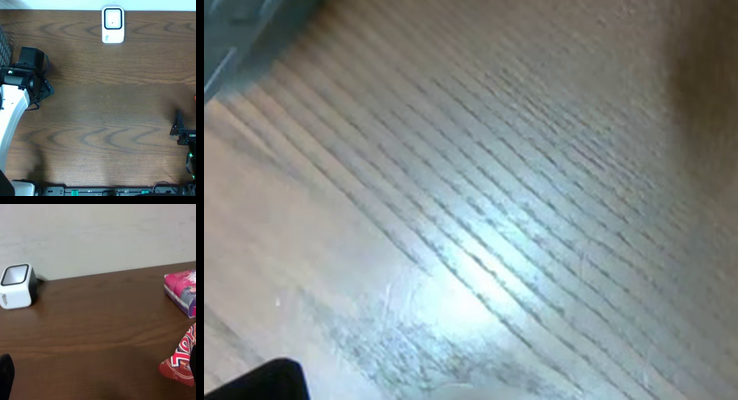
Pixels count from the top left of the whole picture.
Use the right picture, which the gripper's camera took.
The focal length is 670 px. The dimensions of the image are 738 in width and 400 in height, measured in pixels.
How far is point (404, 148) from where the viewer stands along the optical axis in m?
0.245

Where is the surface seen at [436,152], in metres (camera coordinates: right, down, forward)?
(-0.011, -0.017, 0.241)

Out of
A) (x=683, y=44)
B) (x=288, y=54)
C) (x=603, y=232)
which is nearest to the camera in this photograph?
(x=683, y=44)

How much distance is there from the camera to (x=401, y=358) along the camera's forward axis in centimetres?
26.1

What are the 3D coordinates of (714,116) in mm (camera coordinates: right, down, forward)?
(80, -28, 209)

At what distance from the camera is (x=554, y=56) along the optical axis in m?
0.222

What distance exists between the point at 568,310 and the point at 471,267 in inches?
1.48

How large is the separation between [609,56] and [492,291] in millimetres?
93

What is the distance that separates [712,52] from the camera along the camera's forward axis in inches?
8.09

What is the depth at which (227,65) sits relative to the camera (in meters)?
0.215

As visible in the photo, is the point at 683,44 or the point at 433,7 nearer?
the point at 683,44

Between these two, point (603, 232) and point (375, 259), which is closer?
point (603, 232)

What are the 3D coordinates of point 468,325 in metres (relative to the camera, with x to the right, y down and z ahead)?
(0.000, 0.045, 0.250)

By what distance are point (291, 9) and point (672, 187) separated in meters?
0.135

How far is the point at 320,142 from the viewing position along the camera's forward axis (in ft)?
0.835

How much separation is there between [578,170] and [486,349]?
0.075 meters

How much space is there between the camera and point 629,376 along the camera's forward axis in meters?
0.235

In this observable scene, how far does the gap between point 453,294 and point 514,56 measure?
0.088m

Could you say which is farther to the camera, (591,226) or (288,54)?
(288,54)

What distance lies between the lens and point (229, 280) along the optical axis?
0.906 feet

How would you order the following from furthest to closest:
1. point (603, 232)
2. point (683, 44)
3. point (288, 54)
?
point (288, 54) > point (603, 232) > point (683, 44)

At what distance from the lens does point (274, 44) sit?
0.236 metres

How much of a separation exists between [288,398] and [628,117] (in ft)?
0.481
